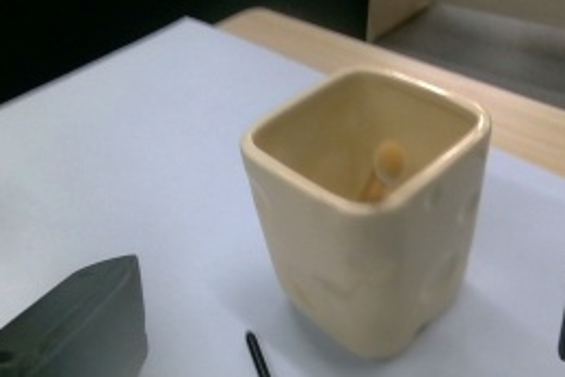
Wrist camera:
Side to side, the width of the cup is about 3.9 inches.
